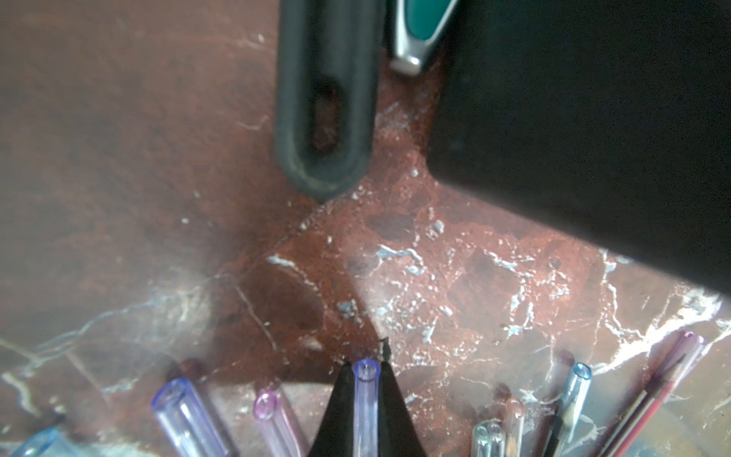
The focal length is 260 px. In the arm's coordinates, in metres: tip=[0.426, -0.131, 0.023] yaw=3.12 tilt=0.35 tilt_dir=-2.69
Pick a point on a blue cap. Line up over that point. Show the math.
Blue cap: pixel (578, 385)
Spot straight below the gripper: (364, 371)
Offset right in the picture ≈ 0.122 m
Offset up in the picture ≈ -0.042 m
Picture right, in the arm's axes = (cos(yaw), sin(yaw)) = (cos(3.12), sin(3.12)) = (-1.000, 0.022)
Picture up, in the arm's axes = (-sin(yaw), cos(yaw)) = (-0.022, -1.000)
Move = offset right × picture right + offset up × picture up = 0.122 × (-1.000, 0.022) + (-0.042) × (-0.022, -1.000) = (-0.121, 0.045) m
Target = tip + move = (0.426, -0.131) + (-0.121, 0.045) = (0.305, -0.086) m
Distance to move = √((-0.121)² + 0.045²) = 0.129 m
Lined up before the move (within 0.02 m)? 0.129 ≥ 0.02, so no
